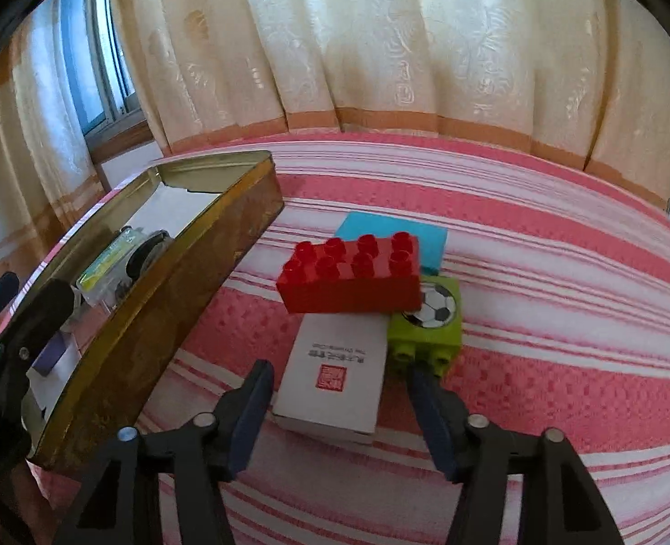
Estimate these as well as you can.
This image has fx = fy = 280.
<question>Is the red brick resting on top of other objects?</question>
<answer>Yes, it is.</answer>
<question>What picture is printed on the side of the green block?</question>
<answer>A black-and-white soccer ball</answer>
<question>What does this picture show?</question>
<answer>Black gripper fingers reach toward a small pile of toy bricks and a white box on a cloth, with a gold-coloured tray to the left and curtains behind.</answer>
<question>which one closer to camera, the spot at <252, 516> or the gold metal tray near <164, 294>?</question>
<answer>the spot at <252, 516></answer>
